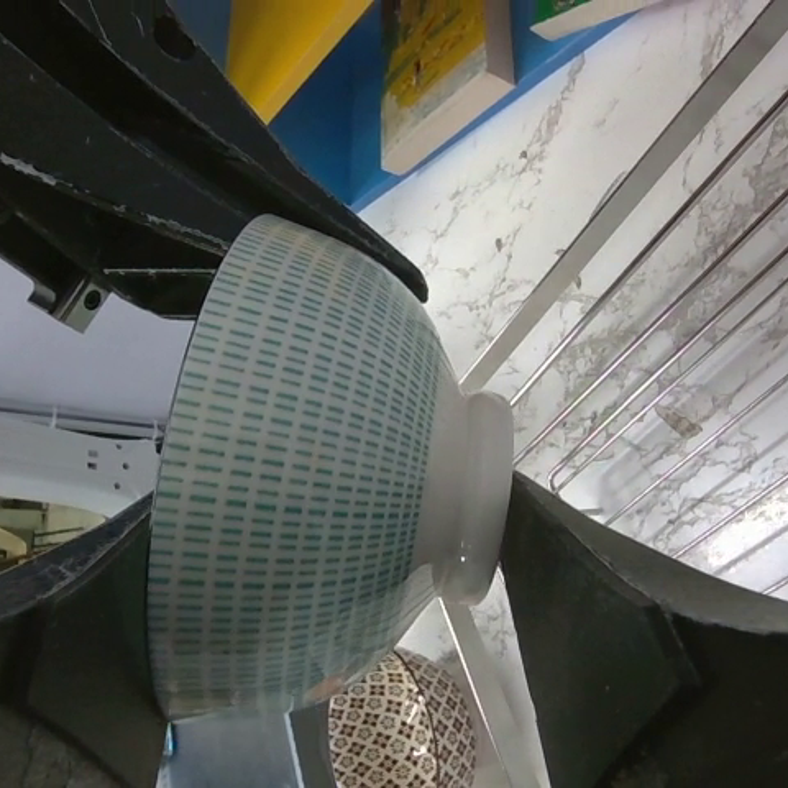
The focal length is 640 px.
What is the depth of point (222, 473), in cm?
10.1
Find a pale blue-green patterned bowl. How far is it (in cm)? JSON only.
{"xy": [334, 485], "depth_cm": 10.7}
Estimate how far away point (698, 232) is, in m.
0.319
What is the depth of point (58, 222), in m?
0.153
